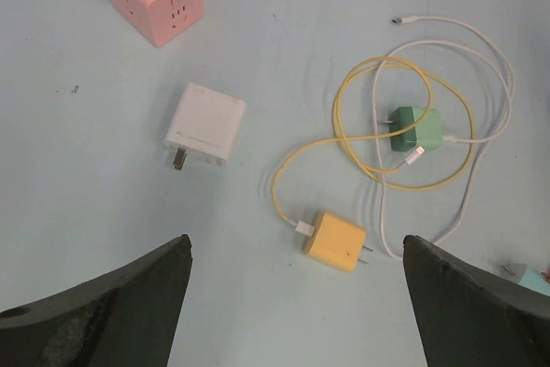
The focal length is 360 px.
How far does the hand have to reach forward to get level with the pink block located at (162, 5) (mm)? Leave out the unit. 227
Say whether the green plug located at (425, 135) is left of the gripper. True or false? false
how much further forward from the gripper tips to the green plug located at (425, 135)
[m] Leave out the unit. 0.190
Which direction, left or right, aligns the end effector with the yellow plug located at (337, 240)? right
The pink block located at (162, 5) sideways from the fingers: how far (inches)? left: 4.3
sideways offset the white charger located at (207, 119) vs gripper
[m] left: 0.075
